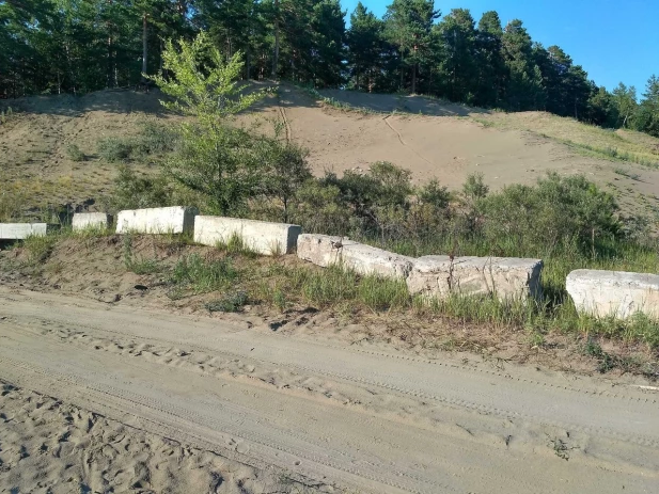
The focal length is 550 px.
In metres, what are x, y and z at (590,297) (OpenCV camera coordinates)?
(2.67, 0.51, 5.64)

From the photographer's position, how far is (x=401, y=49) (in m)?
64.8

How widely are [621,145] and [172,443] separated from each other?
52.6 m

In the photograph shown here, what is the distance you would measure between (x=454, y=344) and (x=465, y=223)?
19.3ft

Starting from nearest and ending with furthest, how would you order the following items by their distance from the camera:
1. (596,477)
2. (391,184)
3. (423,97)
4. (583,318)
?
(596,477), (583,318), (391,184), (423,97)

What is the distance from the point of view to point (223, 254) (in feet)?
30.0

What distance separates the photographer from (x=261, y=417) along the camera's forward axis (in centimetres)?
420

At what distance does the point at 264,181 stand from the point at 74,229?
14.1ft

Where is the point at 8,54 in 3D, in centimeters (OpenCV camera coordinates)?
(-2400, -1435, 4110)

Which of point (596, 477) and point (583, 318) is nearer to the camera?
point (596, 477)

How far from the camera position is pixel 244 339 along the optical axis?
595 cm

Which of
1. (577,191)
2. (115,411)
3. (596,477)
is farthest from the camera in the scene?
(577,191)

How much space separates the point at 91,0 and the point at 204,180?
3939cm

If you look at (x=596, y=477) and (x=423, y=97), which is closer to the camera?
(x=596, y=477)

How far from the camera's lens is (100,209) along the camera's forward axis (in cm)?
1765

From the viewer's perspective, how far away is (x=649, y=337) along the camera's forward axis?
5038 mm

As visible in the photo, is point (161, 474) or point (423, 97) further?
point (423, 97)

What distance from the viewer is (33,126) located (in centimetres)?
3611

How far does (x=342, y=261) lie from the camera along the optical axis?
7793 mm

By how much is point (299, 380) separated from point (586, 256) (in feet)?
19.0

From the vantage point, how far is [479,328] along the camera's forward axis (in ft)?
19.4

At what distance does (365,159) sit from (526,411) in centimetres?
3188

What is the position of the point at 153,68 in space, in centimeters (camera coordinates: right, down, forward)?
(-1515, -1533, 4733)
